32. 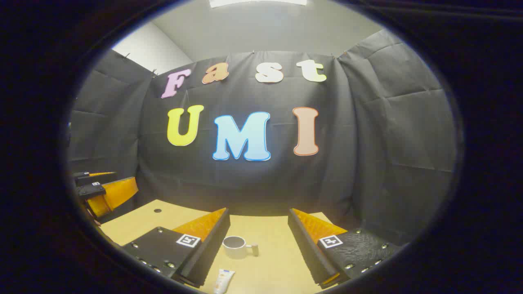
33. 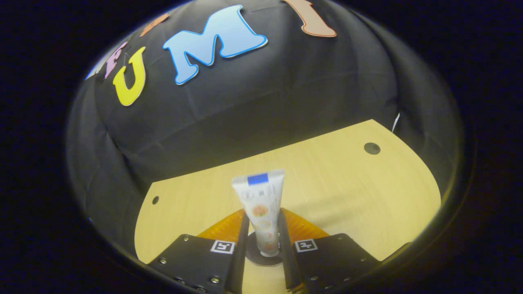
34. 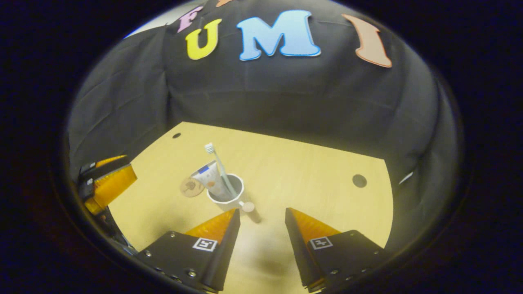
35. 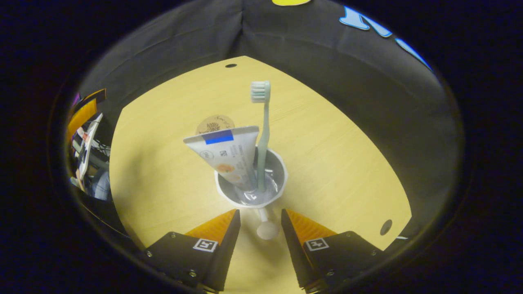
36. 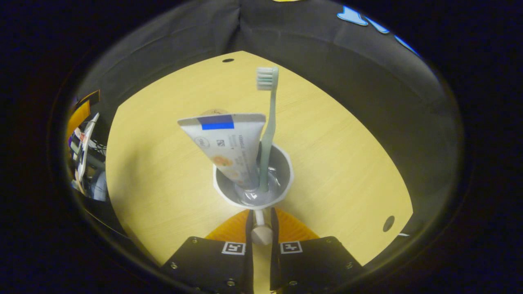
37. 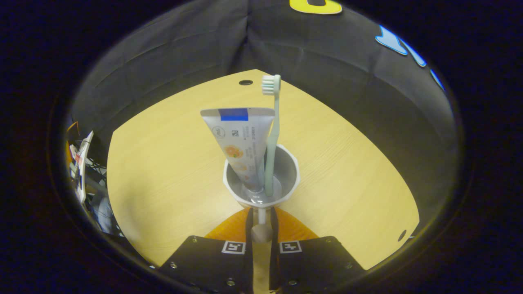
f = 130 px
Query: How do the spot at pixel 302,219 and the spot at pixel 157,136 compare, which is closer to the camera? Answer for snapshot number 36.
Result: spot at pixel 302,219
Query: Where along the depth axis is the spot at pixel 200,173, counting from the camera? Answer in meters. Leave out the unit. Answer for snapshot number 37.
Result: 0.247
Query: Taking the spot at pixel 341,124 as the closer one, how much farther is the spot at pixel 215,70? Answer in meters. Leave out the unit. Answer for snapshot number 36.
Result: 0.121
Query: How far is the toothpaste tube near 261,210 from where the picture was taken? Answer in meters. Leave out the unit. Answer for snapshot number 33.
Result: 0.107
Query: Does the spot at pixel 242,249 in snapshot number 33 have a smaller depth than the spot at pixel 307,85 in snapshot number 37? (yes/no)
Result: yes
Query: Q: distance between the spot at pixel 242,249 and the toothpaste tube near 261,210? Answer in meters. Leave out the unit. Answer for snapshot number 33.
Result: 0.043
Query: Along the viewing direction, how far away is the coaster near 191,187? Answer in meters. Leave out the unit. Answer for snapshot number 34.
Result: 0.341
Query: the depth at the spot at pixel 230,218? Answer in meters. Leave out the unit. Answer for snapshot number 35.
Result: 0.119
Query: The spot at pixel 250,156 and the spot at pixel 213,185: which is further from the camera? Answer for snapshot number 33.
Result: spot at pixel 250,156
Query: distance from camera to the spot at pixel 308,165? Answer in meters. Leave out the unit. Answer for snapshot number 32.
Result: 0.722
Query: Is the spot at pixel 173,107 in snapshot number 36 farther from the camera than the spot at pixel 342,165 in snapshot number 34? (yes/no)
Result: no
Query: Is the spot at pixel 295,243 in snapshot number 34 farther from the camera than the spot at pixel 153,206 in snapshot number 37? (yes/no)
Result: no
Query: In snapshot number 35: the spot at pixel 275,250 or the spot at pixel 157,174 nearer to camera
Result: spot at pixel 275,250
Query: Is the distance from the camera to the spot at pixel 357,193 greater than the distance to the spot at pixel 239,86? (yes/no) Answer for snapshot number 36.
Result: no
